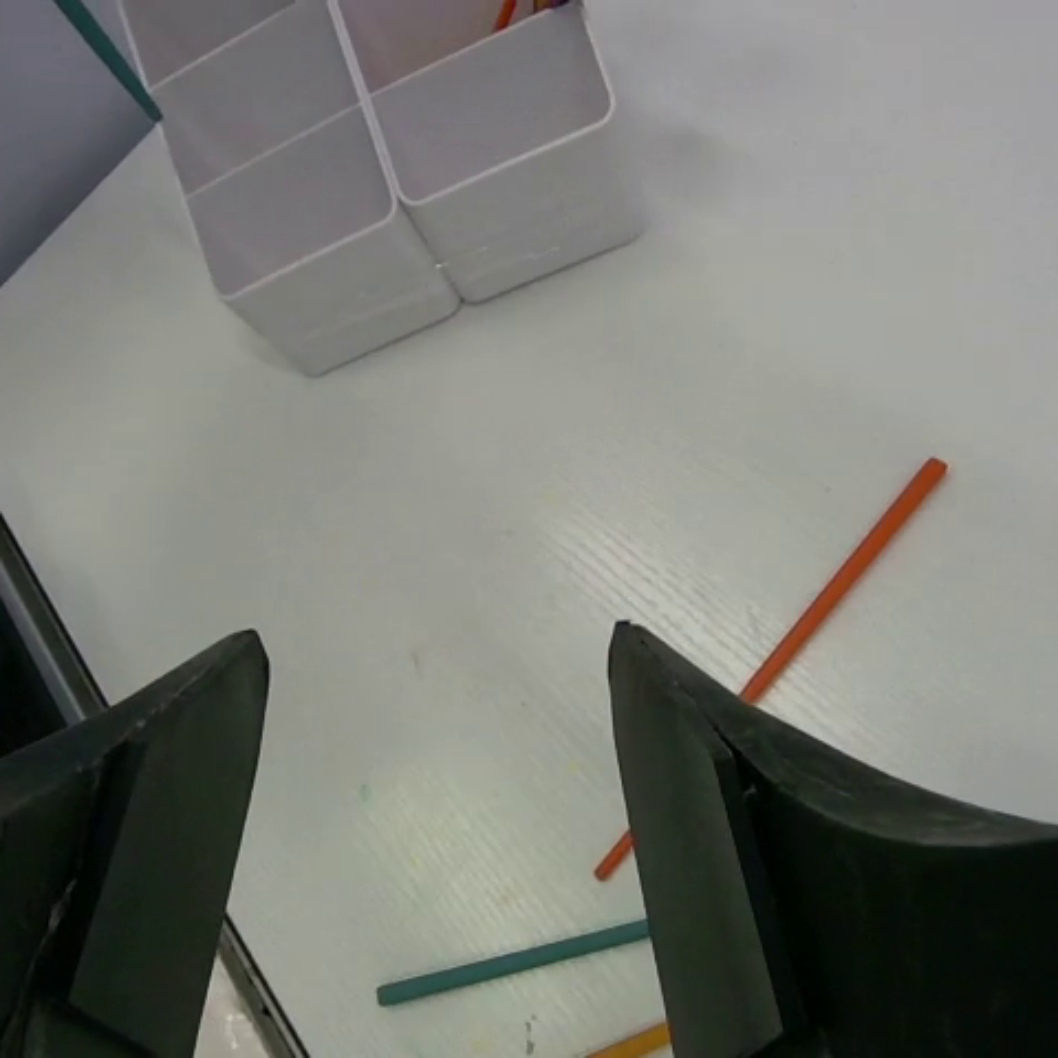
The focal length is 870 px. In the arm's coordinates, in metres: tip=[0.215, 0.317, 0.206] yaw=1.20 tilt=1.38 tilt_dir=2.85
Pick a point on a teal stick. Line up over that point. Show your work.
Teal stick: pixel (510, 964)
Where the gripper would land: (657, 821)
Gap right in the image: about -0.056 m
Gap up in the image: about -0.042 m
Image right, in the arm's axes = (cos(yaw), sin(yaw)) = (cos(1.20), sin(1.20)) = (0.362, 0.932)
Image up, in the arm's axes = (-sin(yaw), cos(yaw)) = (-0.932, 0.362)
Move = gap right * image right + gap up * image up = -0.056 * (0.362, 0.932) + (-0.042) * (-0.932, 0.362) = (0.019, -0.067) m
Goal = tip + move = (0.215, 0.317) + (0.019, -0.067) = (0.234, 0.250) m
Distance to move = sqrt(0.019^2 + (-0.067)^2) = 0.070 m
Lined up already (within 0.02 m)? 0.070 >= 0.02, so no
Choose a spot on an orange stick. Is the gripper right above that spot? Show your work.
Orange stick: pixel (935, 468)
Where the gripper would land: (657, 821)
Gap right in the image: about 0.111 m
Gap up in the image: about 0.109 m
Image right, in the arm's axes = (cos(yaw), sin(yaw)) = (cos(1.20), sin(1.20)) = (0.362, 0.932)
Image up, in the arm's axes = (-sin(yaw), cos(yaw)) = (-0.932, 0.362)
Move = gap right * image right + gap up * image up = 0.111 * (0.362, 0.932) + 0.109 * (-0.932, 0.362) = (-0.061, 0.143) m
Goal = tip + move = (0.215, 0.317) + (-0.061, 0.143) = (0.154, 0.460) m
Distance to move = sqrt((-0.061)^2 + 0.143^2) = 0.155 m
Lined up (within 0.02 m)? 0.155 >= 0.02, so no
